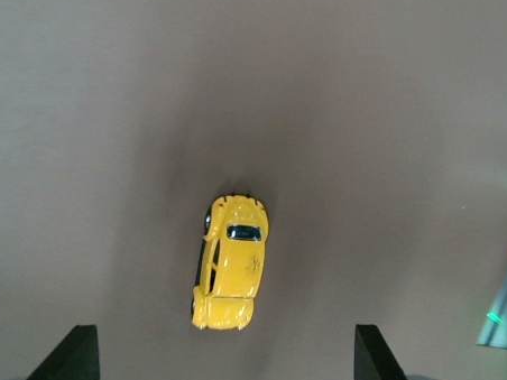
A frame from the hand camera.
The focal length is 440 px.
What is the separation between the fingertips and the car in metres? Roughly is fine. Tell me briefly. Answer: Estimated at 0.14 metres.
